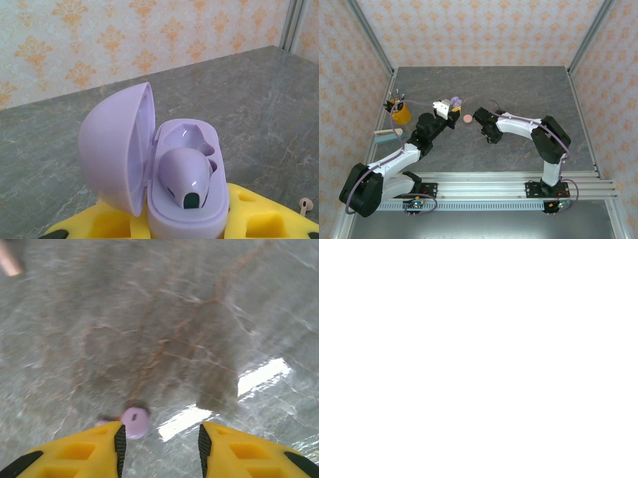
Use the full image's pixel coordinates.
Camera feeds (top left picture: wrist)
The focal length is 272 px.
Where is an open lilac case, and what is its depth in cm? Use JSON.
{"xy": [114, 149], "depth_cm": 6.2}
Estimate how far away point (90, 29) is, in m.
0.512
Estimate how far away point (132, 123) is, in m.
0.065
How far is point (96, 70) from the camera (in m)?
0.557
